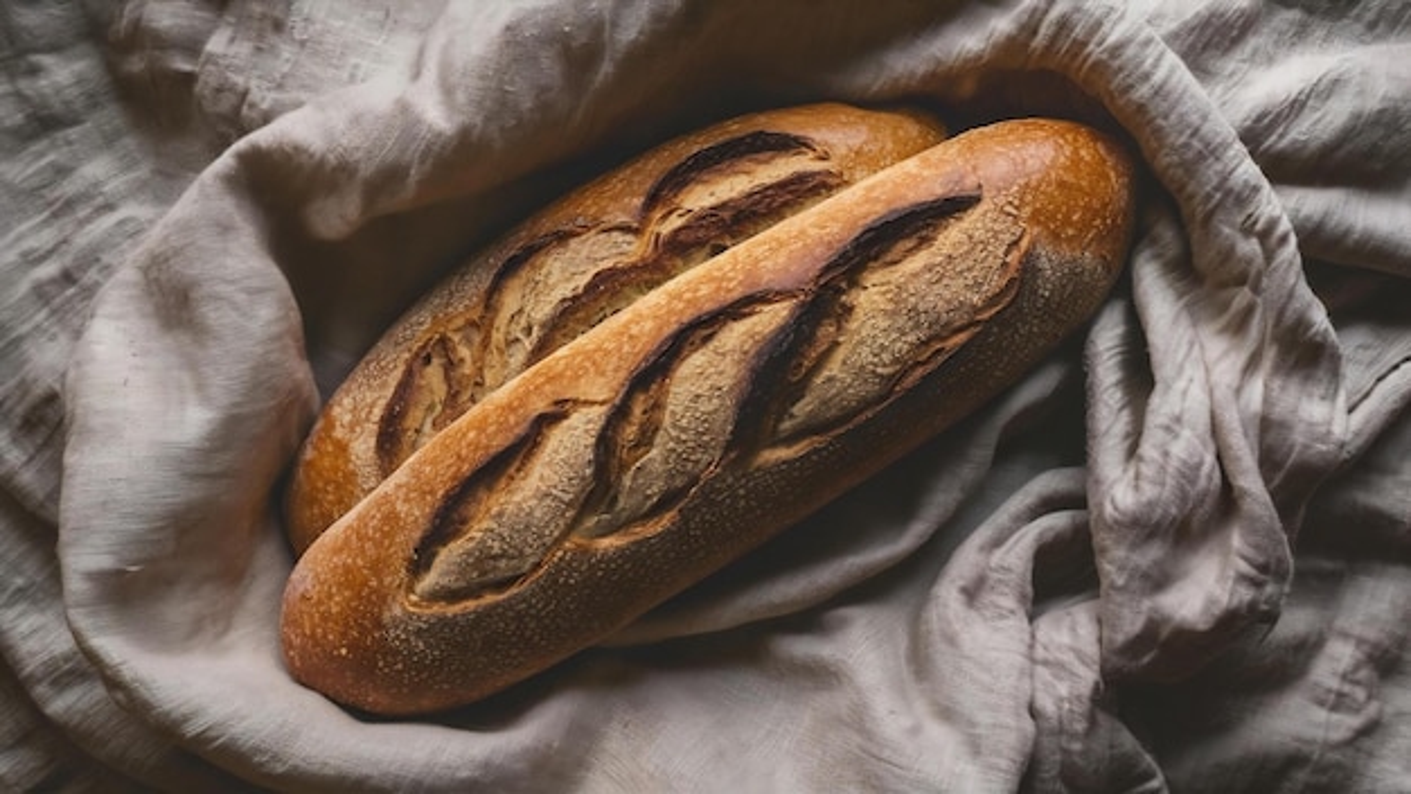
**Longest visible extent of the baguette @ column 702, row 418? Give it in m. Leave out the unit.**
0.350

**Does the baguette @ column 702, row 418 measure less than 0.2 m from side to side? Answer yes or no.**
Yes.

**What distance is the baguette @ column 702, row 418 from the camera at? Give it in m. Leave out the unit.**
0.732

